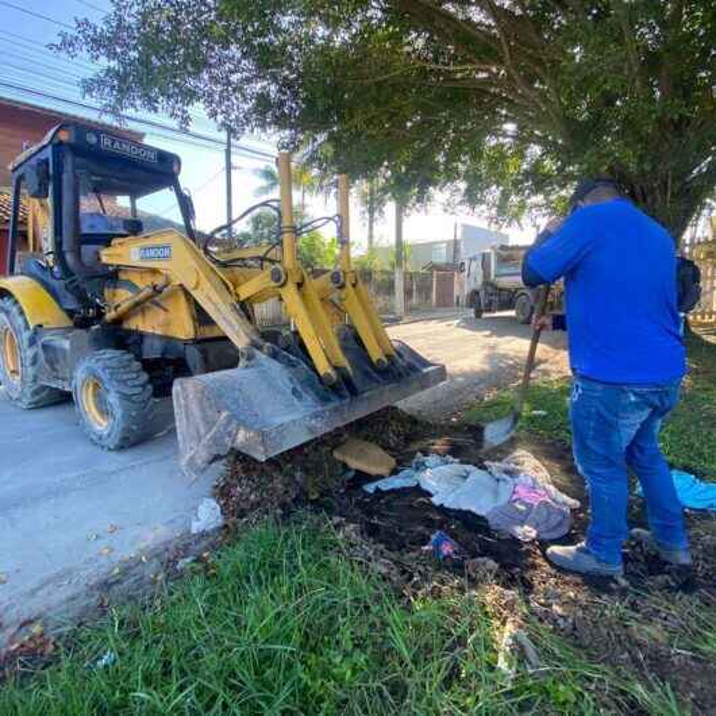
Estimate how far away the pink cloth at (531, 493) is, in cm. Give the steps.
Edges: (513, 490), (547, 499)
Physical size ≈ 21.7 cm
Size in the image = √((547 − 513)² + (499 − 490)²) = 35 px
Focal length ≈ 490 px
Depth = focal length × physical size / size in the image = 490 × 21.7 / 35 = 303.8 cm
